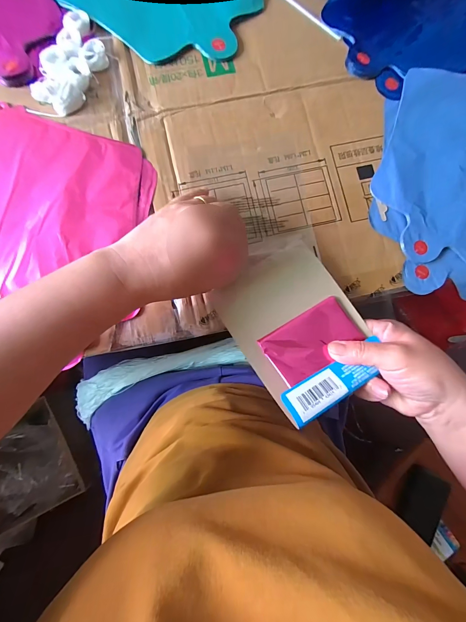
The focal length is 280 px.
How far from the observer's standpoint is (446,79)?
323mm

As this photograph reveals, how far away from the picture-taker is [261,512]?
0.185 meters

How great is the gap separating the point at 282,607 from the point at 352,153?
0.382 m

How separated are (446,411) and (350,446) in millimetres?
926

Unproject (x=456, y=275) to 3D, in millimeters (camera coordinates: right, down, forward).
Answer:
(241, -38, 304)

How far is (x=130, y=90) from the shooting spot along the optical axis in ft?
1.046

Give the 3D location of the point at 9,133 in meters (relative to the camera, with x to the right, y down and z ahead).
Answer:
(-0.242, -0.193, 0.307)

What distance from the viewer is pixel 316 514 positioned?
181mm

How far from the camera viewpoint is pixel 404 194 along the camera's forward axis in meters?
0.303

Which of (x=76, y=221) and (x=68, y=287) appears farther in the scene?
(x=76, y=221)

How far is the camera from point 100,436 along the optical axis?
443 mm

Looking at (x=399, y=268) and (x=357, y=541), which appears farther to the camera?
(x=399, y=268)

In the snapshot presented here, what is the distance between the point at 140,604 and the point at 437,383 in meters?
0.238

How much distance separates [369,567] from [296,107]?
40.3 cm

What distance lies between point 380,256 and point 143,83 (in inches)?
12.96

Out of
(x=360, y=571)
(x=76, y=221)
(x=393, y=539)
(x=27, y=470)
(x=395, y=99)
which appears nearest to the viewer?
(x=360, y=571)

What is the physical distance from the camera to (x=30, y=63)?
323mm

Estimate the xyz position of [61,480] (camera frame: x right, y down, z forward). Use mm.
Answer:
(-438, 432, 724)

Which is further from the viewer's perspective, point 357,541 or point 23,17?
point 23,17

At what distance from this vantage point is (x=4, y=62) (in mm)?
319

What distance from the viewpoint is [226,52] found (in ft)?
1.073

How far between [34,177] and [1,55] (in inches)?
6.19

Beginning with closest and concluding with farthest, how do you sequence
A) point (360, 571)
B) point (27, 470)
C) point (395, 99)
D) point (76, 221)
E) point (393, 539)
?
point (360, 571) → point (393, 539) → point (76, 221) → point (395, 99) → point (27, 470)
